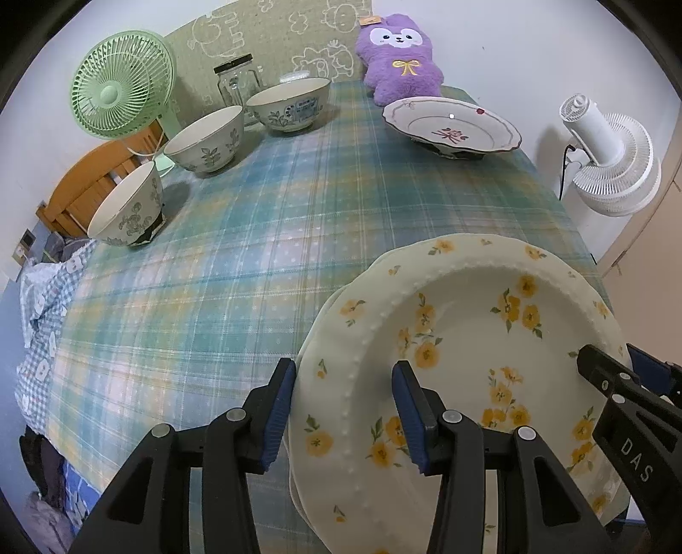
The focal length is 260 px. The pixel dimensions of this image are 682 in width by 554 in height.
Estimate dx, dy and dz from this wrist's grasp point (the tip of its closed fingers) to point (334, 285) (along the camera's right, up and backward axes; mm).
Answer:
(-6, 43, -62)

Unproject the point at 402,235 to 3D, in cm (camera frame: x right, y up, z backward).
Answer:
(4.7, 5.0, -20.5)

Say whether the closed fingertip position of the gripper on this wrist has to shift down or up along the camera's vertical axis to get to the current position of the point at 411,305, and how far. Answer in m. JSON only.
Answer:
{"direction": "up", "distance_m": 0.030}

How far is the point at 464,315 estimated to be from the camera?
13.9 cm

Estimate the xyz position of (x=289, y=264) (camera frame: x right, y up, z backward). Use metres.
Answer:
(-0.044, 0.026, -0.208)

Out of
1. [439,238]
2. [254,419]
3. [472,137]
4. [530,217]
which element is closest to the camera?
[254,419]

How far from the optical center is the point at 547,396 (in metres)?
0.111

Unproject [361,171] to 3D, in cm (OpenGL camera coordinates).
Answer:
(1.8, 13.3, -25.6)

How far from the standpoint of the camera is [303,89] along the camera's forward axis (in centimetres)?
31.3

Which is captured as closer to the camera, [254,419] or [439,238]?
[254,419]

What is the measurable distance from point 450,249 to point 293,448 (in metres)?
0.129

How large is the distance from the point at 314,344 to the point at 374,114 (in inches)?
14.82

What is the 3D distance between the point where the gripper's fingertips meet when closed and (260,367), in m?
0.070

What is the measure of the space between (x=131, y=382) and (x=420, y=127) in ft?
1.448

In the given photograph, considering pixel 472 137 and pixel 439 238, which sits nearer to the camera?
pixel 439 238

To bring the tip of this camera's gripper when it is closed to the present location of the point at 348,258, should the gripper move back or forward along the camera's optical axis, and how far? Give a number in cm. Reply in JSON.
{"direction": "forward", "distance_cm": 7.2}

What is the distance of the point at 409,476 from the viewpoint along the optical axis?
9.8cm

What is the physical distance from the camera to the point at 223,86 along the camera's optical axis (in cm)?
30.5

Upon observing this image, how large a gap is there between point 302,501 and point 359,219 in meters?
0.207

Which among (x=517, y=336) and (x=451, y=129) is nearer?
(x=517, y=336)

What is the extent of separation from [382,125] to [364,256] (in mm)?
241

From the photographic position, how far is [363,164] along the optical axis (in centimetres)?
26.3

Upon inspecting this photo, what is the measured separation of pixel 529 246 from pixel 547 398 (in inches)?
3.72

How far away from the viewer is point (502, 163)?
24.3cm

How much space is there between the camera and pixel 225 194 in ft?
0.908

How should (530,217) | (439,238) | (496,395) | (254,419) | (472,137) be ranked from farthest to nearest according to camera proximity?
(472,137)
(530,217)
(439,238)
(496,395)
(254,419)

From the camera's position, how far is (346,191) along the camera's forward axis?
24.3 cm
